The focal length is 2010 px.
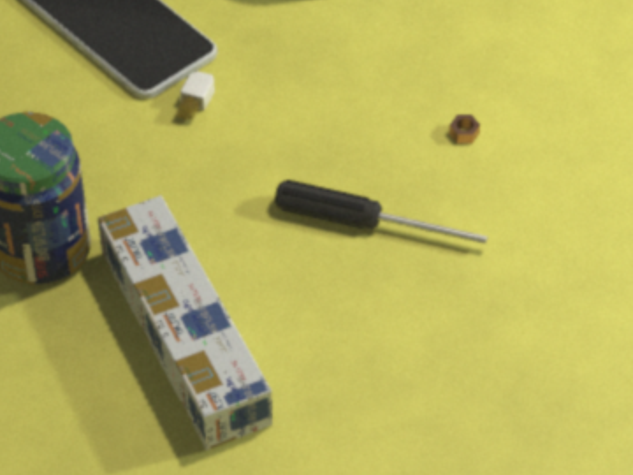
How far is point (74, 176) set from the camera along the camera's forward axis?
1302 millimetres

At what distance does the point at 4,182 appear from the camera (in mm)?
1278

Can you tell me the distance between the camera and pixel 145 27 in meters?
1.50

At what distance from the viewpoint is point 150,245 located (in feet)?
4.36

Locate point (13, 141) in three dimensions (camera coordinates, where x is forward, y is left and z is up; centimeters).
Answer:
(129.6, 19.2, 6.1)

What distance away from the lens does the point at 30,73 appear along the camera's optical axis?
4.867 feet

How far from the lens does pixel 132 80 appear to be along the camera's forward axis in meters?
1.47

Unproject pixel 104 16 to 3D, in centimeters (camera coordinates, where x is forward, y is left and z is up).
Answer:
(151.0, 15.6, 16.4)

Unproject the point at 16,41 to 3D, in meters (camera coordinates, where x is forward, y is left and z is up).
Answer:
(1.504, 0.220, 0.144)

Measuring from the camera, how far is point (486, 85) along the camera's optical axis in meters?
1.48

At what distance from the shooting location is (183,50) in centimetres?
148.8

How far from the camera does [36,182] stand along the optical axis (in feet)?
4.19
